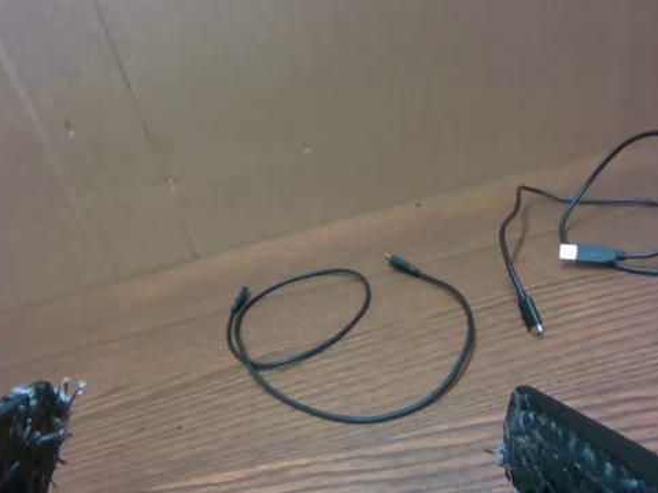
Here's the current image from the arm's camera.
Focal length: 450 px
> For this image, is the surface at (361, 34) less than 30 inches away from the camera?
Yes
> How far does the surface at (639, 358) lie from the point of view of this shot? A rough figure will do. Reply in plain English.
It's about 12 inches away.
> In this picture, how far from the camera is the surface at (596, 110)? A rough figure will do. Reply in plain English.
Around 24 inches.
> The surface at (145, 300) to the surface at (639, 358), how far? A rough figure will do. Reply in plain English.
Roughly 20 inches in a straight line.
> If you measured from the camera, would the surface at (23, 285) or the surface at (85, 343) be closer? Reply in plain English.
The nearer one is the surface at (85, 343).
